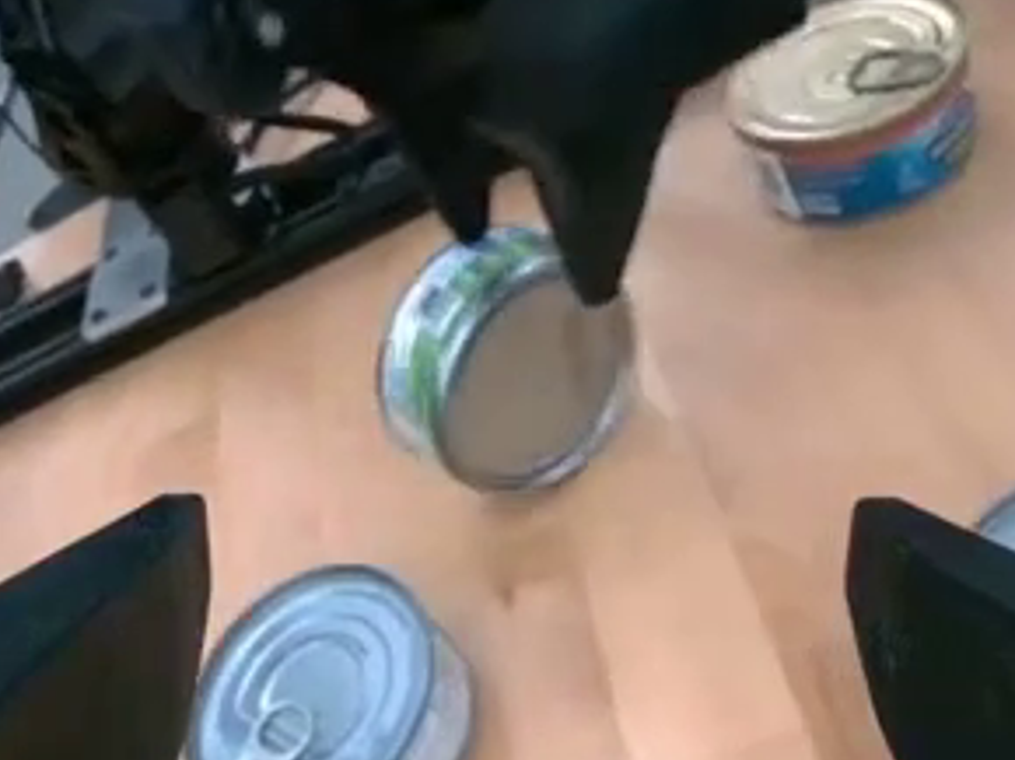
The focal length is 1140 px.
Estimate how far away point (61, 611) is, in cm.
7.9
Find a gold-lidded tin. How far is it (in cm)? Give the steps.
Pixel: (852, 96)
Opposite edges: (729, 113), (966, 91)
Size in the image = sqrt((966 - 729)^2 + (113 - 91)^2) = 238 px
Real size ≈ 7.8 cm
Depth = focal length * real size / size in the image = 1140 * 7.8 / 238 = 37.4 cm
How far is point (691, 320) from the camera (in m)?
0.414
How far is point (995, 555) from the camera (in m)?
0.089
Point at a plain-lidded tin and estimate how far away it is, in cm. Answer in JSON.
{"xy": [337, 688], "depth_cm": 33.9}
